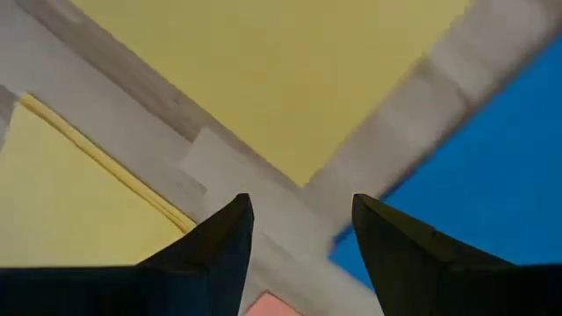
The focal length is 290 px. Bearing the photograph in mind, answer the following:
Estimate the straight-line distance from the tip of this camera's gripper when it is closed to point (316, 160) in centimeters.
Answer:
10.4

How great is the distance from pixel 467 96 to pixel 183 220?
9.18 inches

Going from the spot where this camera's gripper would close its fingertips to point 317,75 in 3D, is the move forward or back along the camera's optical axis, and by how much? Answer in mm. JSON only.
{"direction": "forward", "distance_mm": 82}

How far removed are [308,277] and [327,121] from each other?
5.36 inches

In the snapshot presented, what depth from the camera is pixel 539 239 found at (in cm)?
19.6

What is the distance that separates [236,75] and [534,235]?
23.6 centimetres

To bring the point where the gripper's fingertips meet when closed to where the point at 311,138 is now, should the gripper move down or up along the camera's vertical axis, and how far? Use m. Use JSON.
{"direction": "up", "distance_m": 0.033}

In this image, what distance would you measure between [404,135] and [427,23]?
7.0cm

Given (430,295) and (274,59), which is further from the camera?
(274,59)

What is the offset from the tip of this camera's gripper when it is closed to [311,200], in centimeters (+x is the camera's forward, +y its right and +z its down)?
(11.2, 1.5, 1.4)

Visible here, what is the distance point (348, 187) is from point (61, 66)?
244 mm

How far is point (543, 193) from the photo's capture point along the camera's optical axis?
18.7cm

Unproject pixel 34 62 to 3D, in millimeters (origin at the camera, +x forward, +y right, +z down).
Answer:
(227, -196, -77)

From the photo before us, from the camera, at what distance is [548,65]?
0.164 metres

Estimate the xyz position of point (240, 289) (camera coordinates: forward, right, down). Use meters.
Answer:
(0.084, -0.011, 0.039)

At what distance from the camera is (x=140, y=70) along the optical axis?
21.3cm

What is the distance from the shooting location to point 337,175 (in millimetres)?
211

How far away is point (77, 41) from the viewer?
0.215 metres

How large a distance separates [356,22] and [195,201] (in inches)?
7.13

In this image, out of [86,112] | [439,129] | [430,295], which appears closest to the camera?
[430,295]

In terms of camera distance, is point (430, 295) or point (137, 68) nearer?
point (430, 295)

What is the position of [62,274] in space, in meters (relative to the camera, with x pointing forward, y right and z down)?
(0.033, -0.026, 0.014)

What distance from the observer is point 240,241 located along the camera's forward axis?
0.080 metres

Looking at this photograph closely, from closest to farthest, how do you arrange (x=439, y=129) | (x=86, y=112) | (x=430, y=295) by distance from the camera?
(x=430, y=295) → (x=439, y=129) → (x=86, y=112)

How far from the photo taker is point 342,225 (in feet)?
0.731

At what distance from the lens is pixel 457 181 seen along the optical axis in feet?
0.638

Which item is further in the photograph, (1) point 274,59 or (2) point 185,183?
(2) point 185,183
